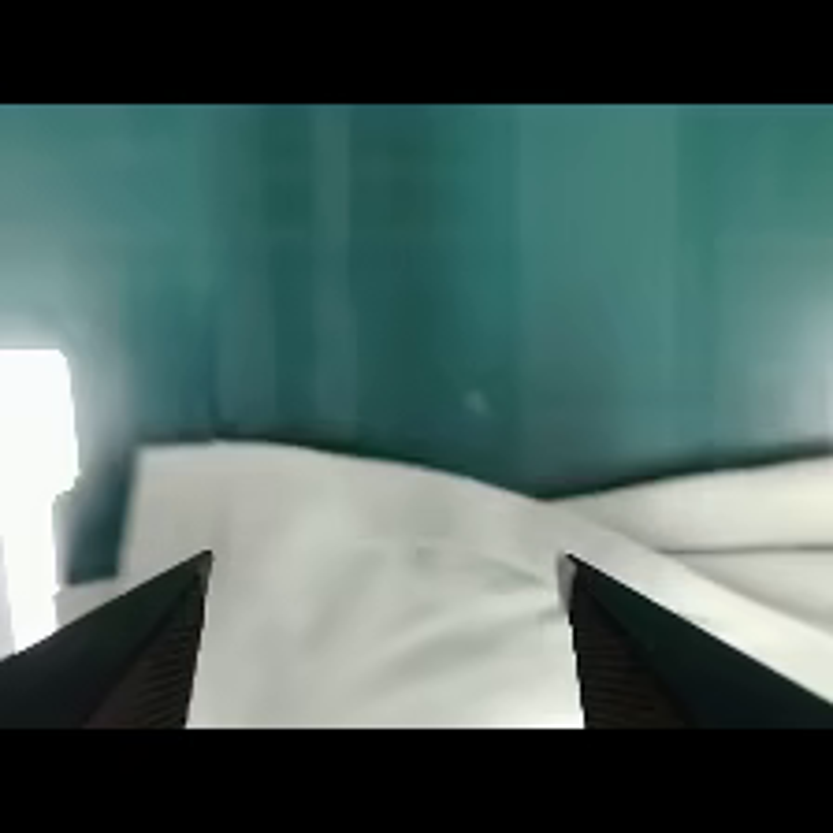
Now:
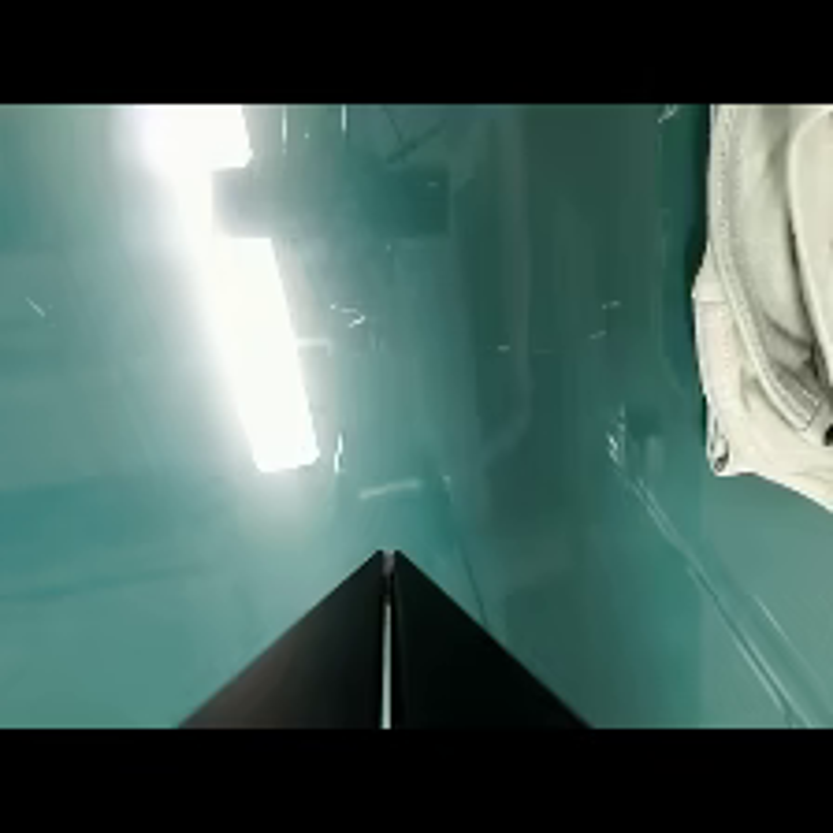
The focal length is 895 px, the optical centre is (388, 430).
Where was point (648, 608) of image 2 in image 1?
out of view
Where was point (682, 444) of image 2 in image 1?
out of view
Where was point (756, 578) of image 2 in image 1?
out of view
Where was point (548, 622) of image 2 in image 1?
out of view
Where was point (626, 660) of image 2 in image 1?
out of view
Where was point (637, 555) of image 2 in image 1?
out of view
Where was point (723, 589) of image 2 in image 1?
out of view
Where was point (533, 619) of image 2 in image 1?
out of view
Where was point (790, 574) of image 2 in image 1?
out of view
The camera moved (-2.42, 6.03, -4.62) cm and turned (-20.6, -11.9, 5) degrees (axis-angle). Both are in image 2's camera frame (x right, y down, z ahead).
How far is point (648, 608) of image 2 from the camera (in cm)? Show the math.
Match in image 1: out of view, so can't triangulate
Depth by eye: about 37.9 cm
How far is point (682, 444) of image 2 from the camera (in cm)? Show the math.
Match in image 1: out of view, so can't triangulate
Depth by eye: about 34.1 cm
